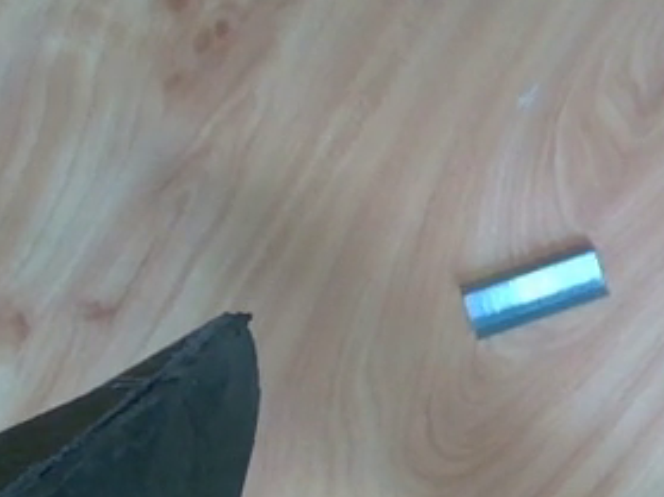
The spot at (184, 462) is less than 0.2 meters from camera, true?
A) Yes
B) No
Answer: A)
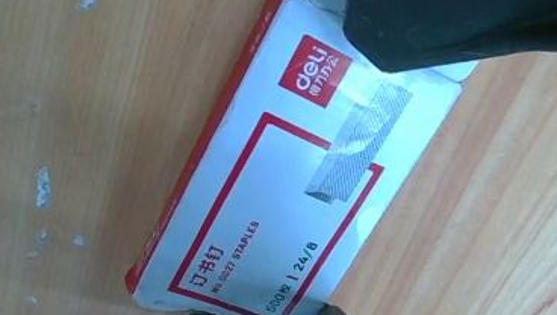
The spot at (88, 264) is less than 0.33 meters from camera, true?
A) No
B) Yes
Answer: B)
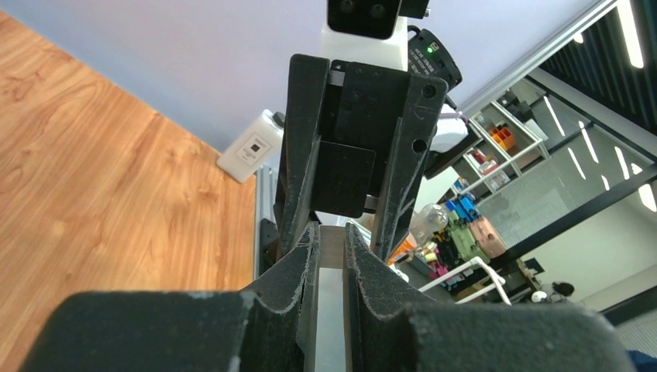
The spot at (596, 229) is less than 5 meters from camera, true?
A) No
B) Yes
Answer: B)
